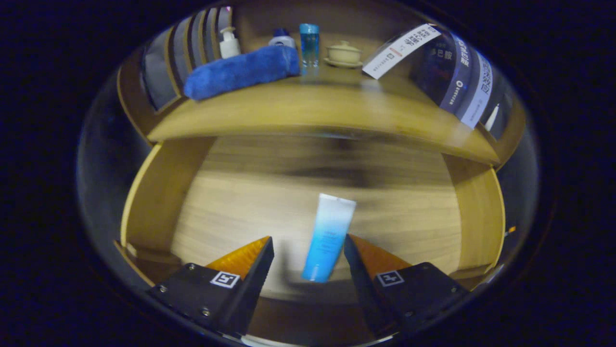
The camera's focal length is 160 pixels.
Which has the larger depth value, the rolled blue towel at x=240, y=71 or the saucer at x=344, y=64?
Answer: Looks like the saucer.
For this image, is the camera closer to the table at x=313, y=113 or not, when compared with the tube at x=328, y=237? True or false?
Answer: True.
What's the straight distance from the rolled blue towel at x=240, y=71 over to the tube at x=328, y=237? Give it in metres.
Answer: Roughly 0.258 metres in a straight line.
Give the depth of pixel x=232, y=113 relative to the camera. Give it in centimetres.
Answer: Maybe 13.3 centimetres.
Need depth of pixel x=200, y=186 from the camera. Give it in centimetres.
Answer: About 22.1 centimetres from the camera.
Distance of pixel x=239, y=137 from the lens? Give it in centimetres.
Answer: The camera is 28.4 centimetres from pixel x=239, y=137.
